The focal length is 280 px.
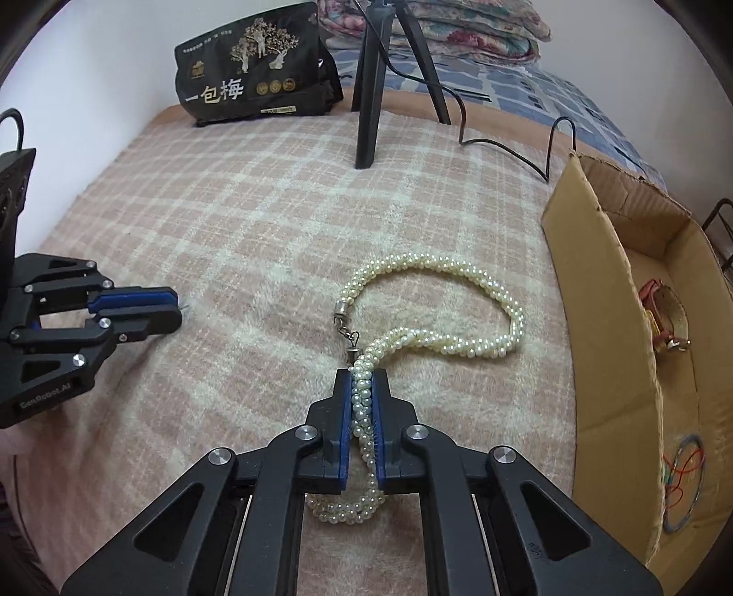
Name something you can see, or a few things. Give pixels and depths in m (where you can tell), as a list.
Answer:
- black snack bag (257, 69)
- twisted multi-strand pearl necklace (515, 313)
- open cardboard box (609, 321)
- black tripod (371, 92): 0.181 m

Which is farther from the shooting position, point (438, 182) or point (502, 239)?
point (438, 182)

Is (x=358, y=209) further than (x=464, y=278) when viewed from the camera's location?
Yes

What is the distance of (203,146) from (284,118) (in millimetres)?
105

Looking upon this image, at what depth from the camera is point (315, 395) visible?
0.120m

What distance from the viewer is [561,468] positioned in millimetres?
91

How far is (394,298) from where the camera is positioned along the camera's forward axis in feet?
0.469

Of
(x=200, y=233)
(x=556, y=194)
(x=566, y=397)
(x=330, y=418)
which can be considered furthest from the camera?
(x=200, y=233)

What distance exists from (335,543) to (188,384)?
4.10 inches

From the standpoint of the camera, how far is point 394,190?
7.40 inches

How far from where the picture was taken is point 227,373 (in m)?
0.125

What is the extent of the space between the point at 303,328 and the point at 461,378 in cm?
7.9

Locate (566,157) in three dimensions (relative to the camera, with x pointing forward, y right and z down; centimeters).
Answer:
(22.3, 23.2, -16.6)

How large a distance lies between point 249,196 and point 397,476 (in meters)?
0.208

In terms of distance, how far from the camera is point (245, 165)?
0.222 m

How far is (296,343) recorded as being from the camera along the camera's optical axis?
133mm

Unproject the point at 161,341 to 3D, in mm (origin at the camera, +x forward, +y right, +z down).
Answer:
(136, -117, 22)

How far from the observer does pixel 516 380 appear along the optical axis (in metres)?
0.116
